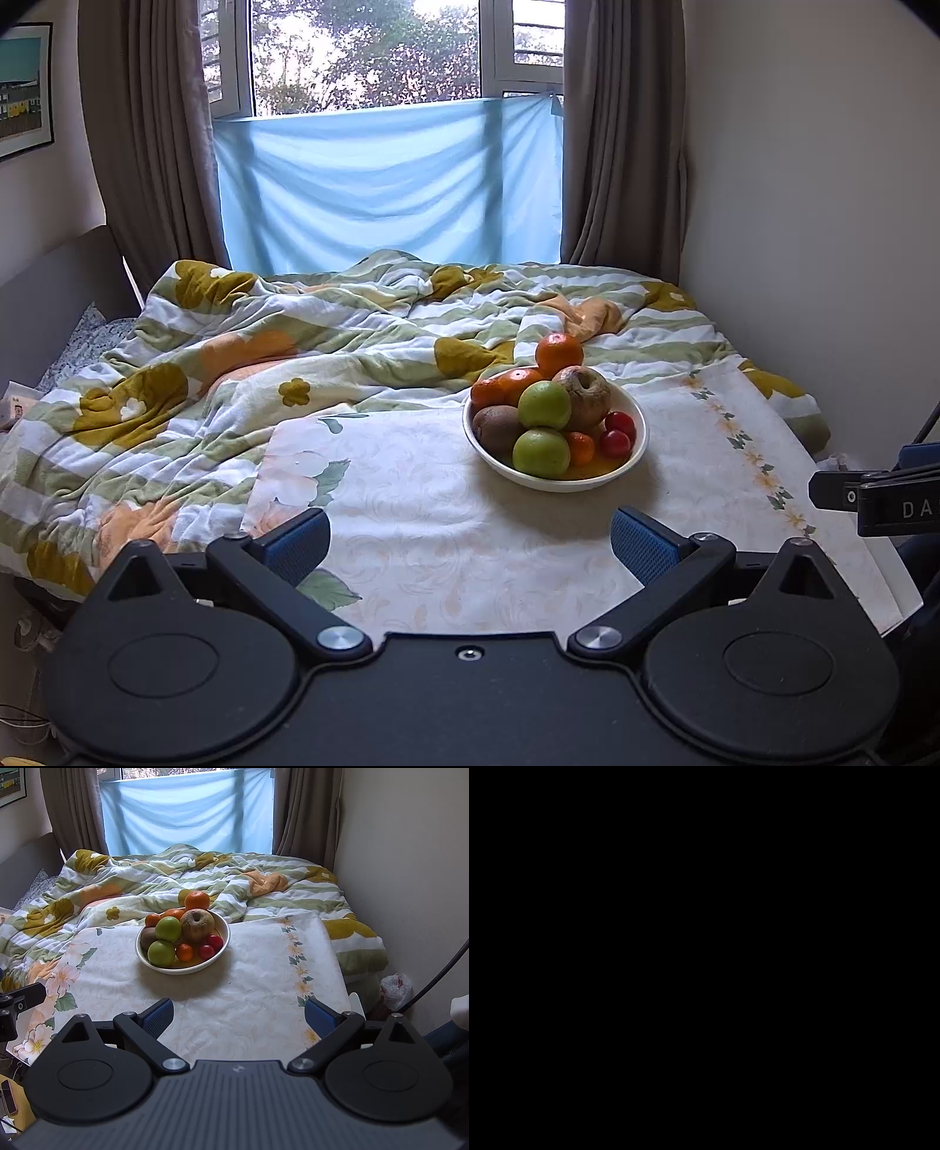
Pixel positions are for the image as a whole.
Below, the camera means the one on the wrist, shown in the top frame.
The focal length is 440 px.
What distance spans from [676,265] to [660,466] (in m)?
1.28

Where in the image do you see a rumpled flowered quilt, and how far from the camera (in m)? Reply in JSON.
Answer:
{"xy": [235, 378], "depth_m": 0.850}

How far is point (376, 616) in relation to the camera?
31.4 cm

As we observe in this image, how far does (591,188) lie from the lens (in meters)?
1.36

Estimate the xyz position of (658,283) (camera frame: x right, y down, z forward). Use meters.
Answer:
(0.599, -0.409, 1.264)

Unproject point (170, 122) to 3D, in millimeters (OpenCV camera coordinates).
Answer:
(-987, -949, 947)

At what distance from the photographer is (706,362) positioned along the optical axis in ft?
3.06

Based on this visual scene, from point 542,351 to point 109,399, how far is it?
3.088 feet

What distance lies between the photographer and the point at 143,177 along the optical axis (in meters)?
1.02

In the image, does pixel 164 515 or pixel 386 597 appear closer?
pixel 386 597

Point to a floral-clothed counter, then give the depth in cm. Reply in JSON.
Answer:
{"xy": [423, 531], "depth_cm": 38.1}

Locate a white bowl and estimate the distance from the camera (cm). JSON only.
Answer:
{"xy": [637, 454], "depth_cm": 40.0}

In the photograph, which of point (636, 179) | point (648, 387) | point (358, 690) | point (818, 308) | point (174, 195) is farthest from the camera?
point (636, 179)

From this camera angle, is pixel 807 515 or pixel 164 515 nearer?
pixel 807 515

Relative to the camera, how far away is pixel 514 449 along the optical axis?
40.3 centimetres

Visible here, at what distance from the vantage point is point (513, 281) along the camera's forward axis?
125.5 cm

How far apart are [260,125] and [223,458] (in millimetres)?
1244

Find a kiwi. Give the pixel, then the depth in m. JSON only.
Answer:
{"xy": [496, 424], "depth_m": 0.430}

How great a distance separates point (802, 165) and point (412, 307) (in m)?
1.13

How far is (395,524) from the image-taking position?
15.26 inches

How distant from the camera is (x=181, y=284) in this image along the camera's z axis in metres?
0.97

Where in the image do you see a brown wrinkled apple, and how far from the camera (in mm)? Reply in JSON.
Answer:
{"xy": [588, 396], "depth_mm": 437}
